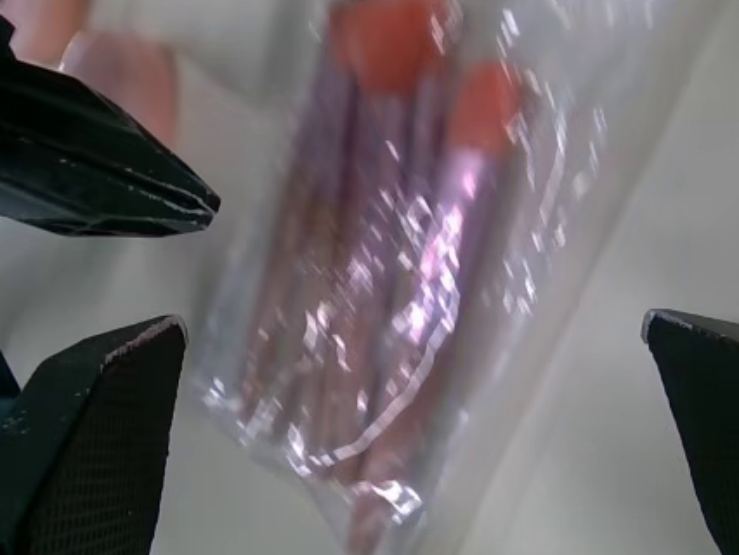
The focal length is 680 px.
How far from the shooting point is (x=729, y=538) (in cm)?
8.3

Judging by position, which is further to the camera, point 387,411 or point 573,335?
point 387,411

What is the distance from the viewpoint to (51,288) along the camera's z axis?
0.913 ft

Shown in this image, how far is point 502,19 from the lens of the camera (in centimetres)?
13.9

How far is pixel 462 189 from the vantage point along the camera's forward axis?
13.9 centimetres

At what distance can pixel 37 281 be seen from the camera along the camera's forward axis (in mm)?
288

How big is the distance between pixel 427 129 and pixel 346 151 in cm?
2.6

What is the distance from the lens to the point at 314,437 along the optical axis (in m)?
0.17

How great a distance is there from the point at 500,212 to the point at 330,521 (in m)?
0.08

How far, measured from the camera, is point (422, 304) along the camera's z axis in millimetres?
146

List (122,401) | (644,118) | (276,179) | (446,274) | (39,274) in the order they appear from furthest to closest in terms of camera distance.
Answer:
(39,274), (276,179), (446,274), (644,118), (122,401)

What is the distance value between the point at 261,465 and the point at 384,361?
0.170 ft

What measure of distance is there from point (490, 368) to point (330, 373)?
42mm

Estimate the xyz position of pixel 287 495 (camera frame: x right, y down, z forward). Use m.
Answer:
(-0.021, 0.055, 0.172)

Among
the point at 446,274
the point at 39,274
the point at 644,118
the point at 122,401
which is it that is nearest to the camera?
the point at 122,401

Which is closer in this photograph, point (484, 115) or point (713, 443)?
point (713, 443)

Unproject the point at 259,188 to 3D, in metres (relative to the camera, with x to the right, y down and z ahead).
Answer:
(-0.031, -0.025, 0.189)

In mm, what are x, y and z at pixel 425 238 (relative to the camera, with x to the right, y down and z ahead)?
(12, -8, 146)

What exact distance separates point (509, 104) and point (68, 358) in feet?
0.31

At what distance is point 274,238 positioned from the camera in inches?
7.17

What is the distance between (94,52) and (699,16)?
0.21 metres

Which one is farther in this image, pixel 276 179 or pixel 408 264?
pixel 276 179

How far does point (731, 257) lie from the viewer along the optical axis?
0.11 metres
